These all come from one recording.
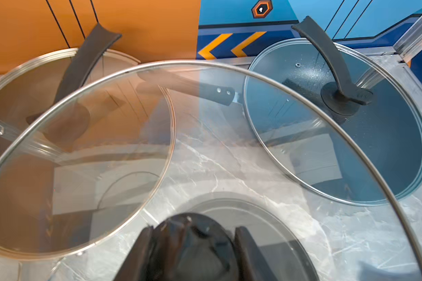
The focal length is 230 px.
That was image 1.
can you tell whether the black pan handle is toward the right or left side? Right.
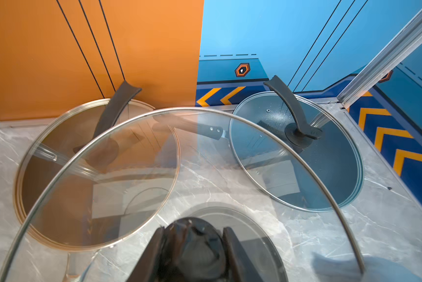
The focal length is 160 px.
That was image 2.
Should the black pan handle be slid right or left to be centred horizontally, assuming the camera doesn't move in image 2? Left.
